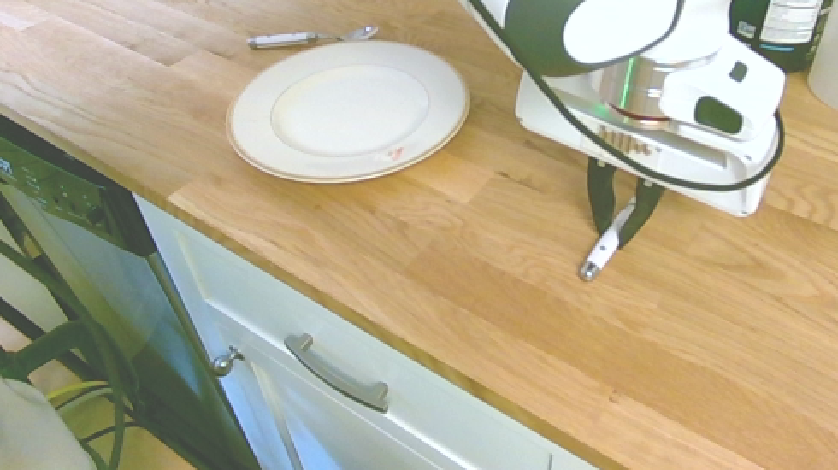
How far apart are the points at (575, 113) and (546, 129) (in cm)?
3.5
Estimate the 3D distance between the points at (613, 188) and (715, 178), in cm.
10.4
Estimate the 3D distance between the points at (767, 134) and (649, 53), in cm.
10.1
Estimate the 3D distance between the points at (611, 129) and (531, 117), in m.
0.071
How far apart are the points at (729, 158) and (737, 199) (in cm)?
3.3
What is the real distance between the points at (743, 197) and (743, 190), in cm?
0.6
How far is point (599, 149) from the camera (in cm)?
51.8
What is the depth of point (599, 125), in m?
0.504
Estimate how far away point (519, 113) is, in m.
0.545
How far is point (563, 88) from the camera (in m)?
0.507
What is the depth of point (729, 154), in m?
0.457
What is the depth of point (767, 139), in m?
0.441
